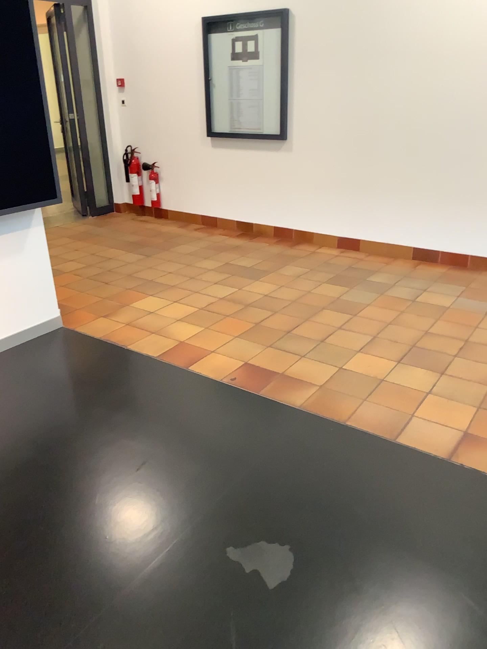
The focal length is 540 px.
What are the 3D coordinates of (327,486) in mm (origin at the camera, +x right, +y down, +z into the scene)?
(343, 686, 2180)

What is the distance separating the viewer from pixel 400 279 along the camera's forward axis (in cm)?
446

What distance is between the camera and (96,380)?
2.99 metres

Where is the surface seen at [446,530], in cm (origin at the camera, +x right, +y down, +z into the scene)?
(74, 77, 196)

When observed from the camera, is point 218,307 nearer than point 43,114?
No

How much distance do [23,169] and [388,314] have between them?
2503 mm

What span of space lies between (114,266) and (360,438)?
3033 mm

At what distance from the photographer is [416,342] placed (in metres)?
3.35

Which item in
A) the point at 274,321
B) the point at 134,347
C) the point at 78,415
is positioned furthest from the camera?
the point at 274,321

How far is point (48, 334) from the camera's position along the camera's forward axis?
11.5ft

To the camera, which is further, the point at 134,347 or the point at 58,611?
the point at 134,347

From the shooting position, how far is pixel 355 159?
4.95 m

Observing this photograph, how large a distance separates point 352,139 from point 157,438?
11.6 ft

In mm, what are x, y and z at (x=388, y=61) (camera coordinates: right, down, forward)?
(1219, -2148, 4504)

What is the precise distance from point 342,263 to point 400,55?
1.77 m

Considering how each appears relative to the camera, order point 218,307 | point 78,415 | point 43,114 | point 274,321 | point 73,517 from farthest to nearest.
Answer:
point 218,307
point 274,321
point 43,114
point 78,415
point 73,517

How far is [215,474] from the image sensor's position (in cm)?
226

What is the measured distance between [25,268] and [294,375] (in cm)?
179

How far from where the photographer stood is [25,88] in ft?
9.40

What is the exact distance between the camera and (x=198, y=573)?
5.90 ft

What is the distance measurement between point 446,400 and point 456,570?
108 centimetres

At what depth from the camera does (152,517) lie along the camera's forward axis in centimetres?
203

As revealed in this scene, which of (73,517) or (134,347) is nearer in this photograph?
(73,517)
